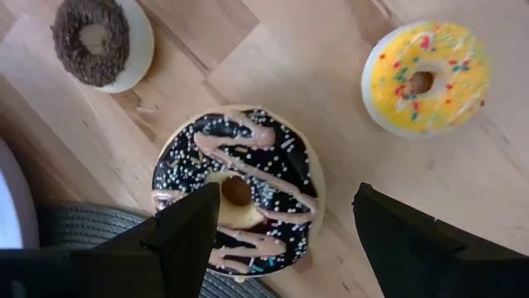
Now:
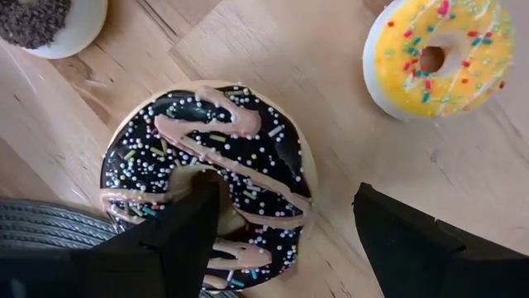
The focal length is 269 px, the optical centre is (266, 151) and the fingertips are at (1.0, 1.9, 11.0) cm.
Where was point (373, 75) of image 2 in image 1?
[370, 98]
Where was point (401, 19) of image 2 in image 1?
[390, 52]
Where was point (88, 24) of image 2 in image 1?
[139, 66]
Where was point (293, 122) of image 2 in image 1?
[301, 136]
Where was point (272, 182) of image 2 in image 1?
[285, 184]
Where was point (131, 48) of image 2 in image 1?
[172, 81]
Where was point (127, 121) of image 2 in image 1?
[174, 137]
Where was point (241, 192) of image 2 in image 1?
[260, 193]
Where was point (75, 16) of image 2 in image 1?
[131, 62]
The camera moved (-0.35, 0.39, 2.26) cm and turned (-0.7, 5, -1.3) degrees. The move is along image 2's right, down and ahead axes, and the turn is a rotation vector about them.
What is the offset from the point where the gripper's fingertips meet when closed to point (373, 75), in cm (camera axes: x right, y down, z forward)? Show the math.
In image 1: (370, 98)
Lens distortion: small
With the camera's turn undone = (370, 98) rotated by (0.7, -5, 1.3) degrees = (345, 98)
Shift in x = 345 - 373 = -28 px
Pixels from centre = 345 - 266 = 79 px
Depth = (focal length * move right - pixels from centre * move ahead) / shift = (269 * (-0.35) - 79 * 2.26) / (-28) = (-94.15 - 178.54) / (-28) = -272.69 / (-28) = 9.7 cm
Right of the camera = (x - centre x) * depth / focal length = (373 - 266) * 9.7 / 269 = 3.9 cm
Down from the camera = (y - centre y) * depth / focal length = (75 - 151) * 9.7 / 269 = -2.7 cm
Offset = (right, down, depth) - fingertips = (3.9, -2.7, 9.7) - (1.0, 1.9, 11.0) = (2.9, -4.6, -1.3) cm
Between the fingers? no
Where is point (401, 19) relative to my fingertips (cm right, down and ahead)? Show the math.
In image 1: (390, 52)
Lens distortion: small
With the camera's turn undone = (390, 52) rotated by (0.7, -5, 1.3) degrees = (365, 54)
Shift in x = 365 - 401 = -36 px
Pixels from centre = 365 - 266 = 99 px
Depth = (focal length * move right - pixels from centre * move ahead) / shift = (269 * (-0.35) - 99 * 2.26) / (-36) = (-94.15 - 223.74) / (-36) = -317.89 / (-36) = 8.8 cm
Right of the camera = (x - centre x) * depth / focal length = (401 - 266) * 8.8 / 269 = 4.4 cm
Down from the camera = (y - centre y) * depth / focal length = (19 - 151) * 8.8 / 269 = -4.3 cm
Offset = (right, down, depth) - fingertips = (4.4, -4.3, 8.8) - (1.0, 1.9, 11.0) = (3.4, -6.2, -2.2) cm
Between the fingers? no
